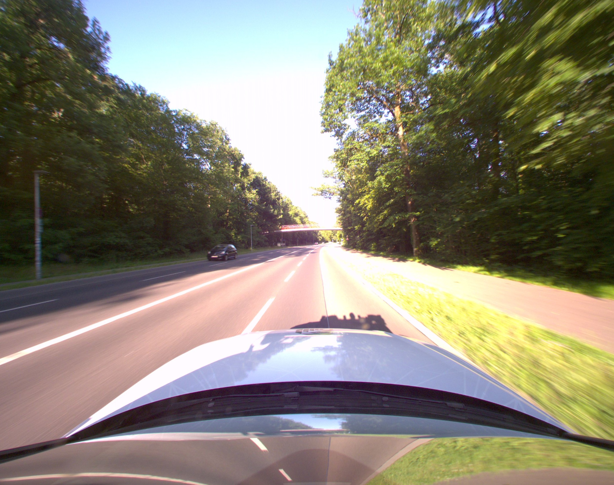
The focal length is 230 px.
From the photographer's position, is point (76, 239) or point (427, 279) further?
point (76, 239)

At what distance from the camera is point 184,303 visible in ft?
19.0

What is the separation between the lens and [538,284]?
7.18m

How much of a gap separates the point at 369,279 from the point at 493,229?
763 centimetres

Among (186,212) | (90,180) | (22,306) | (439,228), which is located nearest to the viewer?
(22,306)

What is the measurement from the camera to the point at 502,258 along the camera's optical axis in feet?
36.8

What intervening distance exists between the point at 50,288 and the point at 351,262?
1438 centimetres

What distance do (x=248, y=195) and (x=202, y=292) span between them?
1828 inches

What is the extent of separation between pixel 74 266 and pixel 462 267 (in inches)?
897

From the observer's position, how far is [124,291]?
7229 millimetres

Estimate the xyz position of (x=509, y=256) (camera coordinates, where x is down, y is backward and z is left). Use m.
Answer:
(0.72, -11.15, -9.61)

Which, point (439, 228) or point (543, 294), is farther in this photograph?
point (439, 228)

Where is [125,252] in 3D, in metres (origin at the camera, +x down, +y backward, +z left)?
(0.91, -19.24, 15.53)

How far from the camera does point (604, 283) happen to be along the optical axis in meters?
6.18

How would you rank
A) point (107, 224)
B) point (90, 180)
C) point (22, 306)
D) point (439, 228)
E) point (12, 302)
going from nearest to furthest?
point (22, 306) < point (12, 302) < point (439, 228) < point (90, 180) < point (107, 224)

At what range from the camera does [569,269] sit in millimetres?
7989

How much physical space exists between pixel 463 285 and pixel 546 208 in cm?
573

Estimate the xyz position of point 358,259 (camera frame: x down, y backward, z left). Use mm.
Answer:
(1339, -17344, -3585)

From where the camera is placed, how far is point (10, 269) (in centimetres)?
1183

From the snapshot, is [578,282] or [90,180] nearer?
[578,282]

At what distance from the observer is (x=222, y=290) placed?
288 inches

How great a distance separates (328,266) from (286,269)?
2.79 meters

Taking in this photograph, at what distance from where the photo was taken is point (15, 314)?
4.94 metres
